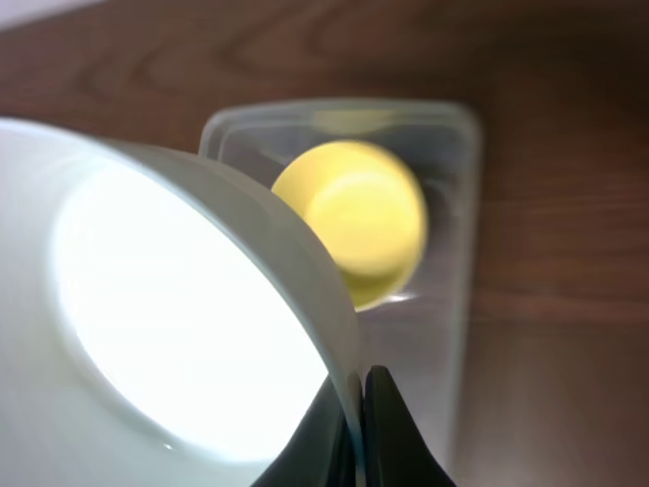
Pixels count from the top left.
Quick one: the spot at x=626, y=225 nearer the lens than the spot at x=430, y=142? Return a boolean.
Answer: True
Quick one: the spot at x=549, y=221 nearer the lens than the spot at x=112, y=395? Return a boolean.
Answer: False
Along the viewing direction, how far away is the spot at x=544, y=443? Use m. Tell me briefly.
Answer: 0.283 m from the camera.
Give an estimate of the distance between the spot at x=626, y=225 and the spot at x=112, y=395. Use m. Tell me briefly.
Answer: roughly 0.305 m
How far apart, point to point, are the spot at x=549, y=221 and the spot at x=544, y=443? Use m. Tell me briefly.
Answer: About 0.150 m, straight-line.
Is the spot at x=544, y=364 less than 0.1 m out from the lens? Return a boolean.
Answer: False
